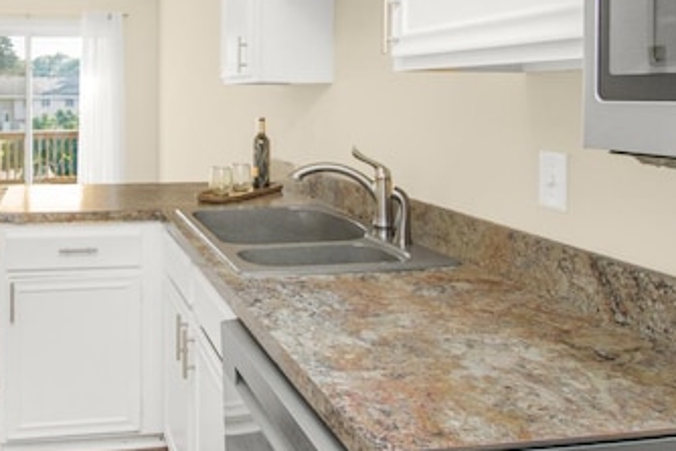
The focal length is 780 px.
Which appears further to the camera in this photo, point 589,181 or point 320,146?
point 320,146

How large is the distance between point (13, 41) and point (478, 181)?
6878mm

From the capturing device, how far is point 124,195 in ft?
10.2

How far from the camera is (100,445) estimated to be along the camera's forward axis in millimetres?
2841

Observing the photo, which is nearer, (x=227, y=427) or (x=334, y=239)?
(x=227, y=427)

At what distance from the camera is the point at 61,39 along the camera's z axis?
771 cm

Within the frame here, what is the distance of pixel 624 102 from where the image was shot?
2.93 ft

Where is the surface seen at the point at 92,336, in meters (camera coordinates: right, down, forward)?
(-0.85, 0.39, 2.69)

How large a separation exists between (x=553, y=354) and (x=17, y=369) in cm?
197

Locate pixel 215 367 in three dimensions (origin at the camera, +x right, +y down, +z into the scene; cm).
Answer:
(-29, 33, 184)

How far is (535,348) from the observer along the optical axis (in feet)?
4.35

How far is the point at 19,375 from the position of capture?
264 cm

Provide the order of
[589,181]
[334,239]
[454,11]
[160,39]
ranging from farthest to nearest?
[160,39] > [334,239] > [589,181] > [454,11]

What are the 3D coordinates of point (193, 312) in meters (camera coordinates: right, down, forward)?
(-0.40, 0.24, 2.15)

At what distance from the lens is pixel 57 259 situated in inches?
103

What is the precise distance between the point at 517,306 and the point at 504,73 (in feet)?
1.85

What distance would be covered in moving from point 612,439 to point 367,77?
180 cm

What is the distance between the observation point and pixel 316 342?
1.31m

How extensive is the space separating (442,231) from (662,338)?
0.75m

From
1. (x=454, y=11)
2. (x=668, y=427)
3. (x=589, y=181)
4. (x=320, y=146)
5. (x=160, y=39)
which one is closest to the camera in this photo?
(x=668, y=427)

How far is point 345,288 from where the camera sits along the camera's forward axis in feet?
5.45

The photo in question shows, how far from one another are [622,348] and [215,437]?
3.08ft

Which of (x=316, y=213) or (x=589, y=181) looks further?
(x=316, y=213)
